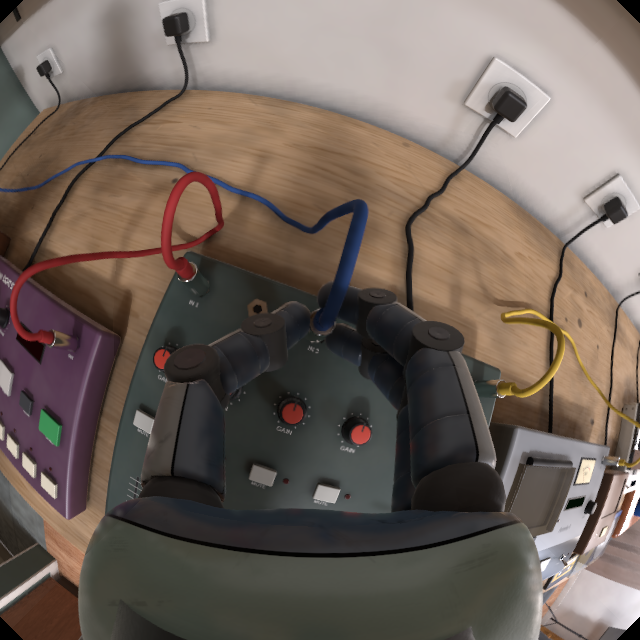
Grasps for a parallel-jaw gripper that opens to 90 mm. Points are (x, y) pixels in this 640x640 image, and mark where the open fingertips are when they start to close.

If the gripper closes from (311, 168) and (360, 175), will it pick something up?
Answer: No

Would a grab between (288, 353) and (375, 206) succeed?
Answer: Yes

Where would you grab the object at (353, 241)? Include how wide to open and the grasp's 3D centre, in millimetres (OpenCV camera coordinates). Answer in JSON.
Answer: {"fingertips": [[308, 240], [374, 247]], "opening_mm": 31, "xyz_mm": [10, -34, 115]}

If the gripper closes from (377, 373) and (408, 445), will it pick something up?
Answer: No

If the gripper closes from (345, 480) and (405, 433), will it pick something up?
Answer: No

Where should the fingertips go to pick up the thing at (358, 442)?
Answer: [[334, 453], [374, 408]]

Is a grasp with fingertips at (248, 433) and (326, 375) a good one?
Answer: No

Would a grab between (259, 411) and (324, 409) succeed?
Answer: Yes

